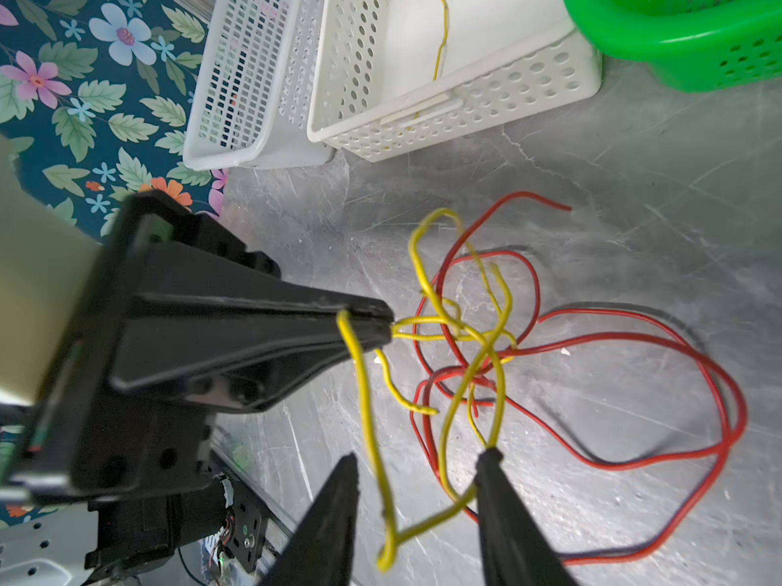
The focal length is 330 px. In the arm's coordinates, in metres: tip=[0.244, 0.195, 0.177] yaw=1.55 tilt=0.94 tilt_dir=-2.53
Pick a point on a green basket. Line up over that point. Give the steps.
Green basket: pixel (710, 45)
Going straight down, the gripper lands at: (568, 419)
Gap right in the picture ≈ 0.091 m
Gap up in the picture ≈ 0.144 m
Picture right, in the arm's axes = (cos(yaw), sin(yaw)) = (cos(1.55), sin(1.55)) = (0.021, 1.000)
Picture up, in the arm's axes = (-sin(yaw), cos(yaw)) = (-1.000, 0.021)
Move = gap right · picture right + gap up · picture up = 0.091 · (0.021, 1.000) + 0.144 · (-1.000, 0.021) = (-0.142, 0.094) m
Target = tip + move = (0.244, 0.195) + (-0.142, 0.094) = (0.102, 0.289) m
Length of the move = √((-0.142)² + 0.094²) = 0.170 m
Lined up to begin with (within 0.02 m)? 0.170 ≥ 0.02, so no
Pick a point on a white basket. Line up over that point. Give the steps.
White basket: pixel (520, 64)
Going straight down, the gripper lands at: (568, 419)
Gap right in the picture ≈ 0.013 m (as if seen from straight overhead; perspective puts the point's pixel left of the landing spot)
Gap up in the picture ≈ 0.200 m
Picture right, in the arm's axes = (cos(yaw), sin(yaw)) = (cos(1.55), sin(1.55)) = (0.021, 1.000)
Picture up, in the arm's axes = (-sin(yaw), cos(yaw)) = (-1.000, 0.021)
Move = gap right · picture right + gap up · picture up = 0.013 · (0.021, 1.000) + 0.200 · (-1.000, 0.021) = (-0.200, 0.017) m
Target = tip + move = (0.244, 0.195) + (-0.200, 0.017) = (0.044, 0.212) m
Length of the move = √((-0.200)² + 0.017²) = 0.201 m
Lined up to begin with (within 0.02 m)? 0.201 ≥ 0.02, so no
